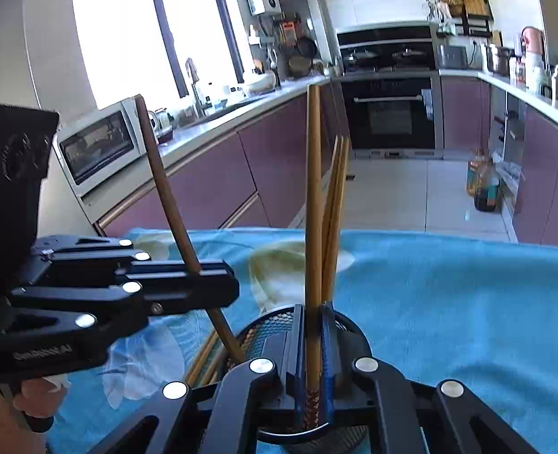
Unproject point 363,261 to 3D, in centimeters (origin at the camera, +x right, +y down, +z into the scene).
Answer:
(9.7, 4.0, 30.6)

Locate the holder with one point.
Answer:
(263, 331)

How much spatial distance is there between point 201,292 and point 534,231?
124.8 centimetres

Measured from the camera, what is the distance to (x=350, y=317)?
258 mm

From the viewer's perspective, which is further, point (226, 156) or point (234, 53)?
point (234, 53)

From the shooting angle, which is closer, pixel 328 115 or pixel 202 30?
pixel 202 30

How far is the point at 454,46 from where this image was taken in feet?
4.976

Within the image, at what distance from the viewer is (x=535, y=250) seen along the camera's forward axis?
219 millimetres

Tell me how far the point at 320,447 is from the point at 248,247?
28.3 centimetres

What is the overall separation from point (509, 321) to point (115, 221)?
85.8cm

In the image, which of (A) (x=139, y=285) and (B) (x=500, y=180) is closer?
(A) (x=139, y=285)

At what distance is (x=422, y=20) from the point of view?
175.1 centimetres

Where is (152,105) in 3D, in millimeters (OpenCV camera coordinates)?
(-797, -754, 1477)

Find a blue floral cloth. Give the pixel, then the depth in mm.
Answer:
(489, 315), 197 mm

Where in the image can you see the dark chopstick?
(164, 194)

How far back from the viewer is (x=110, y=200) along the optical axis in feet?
2.243

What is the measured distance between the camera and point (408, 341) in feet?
0.705

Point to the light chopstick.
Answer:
(314,203)

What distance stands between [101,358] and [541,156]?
1254 mm

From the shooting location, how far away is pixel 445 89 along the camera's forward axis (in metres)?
1.671

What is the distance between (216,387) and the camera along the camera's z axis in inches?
2.82
